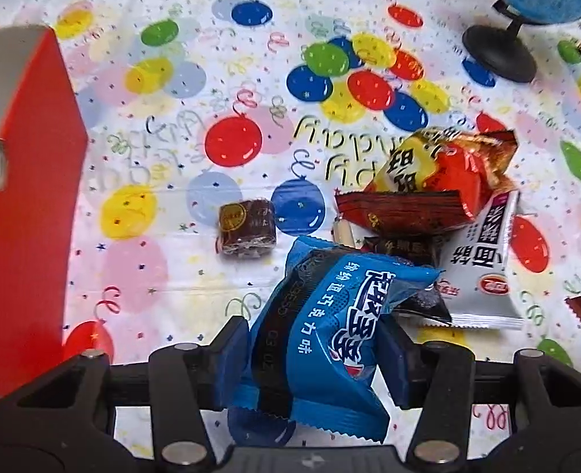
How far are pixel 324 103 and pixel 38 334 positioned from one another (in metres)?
0.273

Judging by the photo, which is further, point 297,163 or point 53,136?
point 297,163

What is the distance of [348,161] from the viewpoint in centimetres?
31.7

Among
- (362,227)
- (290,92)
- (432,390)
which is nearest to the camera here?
(432,390)

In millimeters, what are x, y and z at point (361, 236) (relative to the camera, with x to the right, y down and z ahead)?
(47, 0, 285)

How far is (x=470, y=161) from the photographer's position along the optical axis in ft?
0.779

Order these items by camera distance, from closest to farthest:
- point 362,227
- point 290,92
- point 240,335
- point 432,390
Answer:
point 432,390
point 240,335
point 362,227
point 290,92

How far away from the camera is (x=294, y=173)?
0.307 m

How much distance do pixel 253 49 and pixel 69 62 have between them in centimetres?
17.7

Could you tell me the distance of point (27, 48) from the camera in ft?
0.713

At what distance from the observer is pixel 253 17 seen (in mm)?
397

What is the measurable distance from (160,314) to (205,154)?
0.403ft

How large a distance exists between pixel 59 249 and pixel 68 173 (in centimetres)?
5.3

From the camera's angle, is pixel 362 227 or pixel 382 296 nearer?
pixel 382 296

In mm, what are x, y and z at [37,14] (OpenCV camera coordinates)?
(-289, -245, 376)

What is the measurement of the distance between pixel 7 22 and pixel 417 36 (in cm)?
46.7

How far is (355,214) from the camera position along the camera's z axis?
0.283 meters

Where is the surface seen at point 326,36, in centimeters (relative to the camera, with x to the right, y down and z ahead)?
(3.4, -19.7, 39.3)

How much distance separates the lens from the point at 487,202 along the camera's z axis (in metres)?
0.252

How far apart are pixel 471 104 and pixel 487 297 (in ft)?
0.704

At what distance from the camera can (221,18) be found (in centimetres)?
39.1

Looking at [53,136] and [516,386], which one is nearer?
[516,386]

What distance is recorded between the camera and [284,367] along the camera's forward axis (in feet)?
0.442
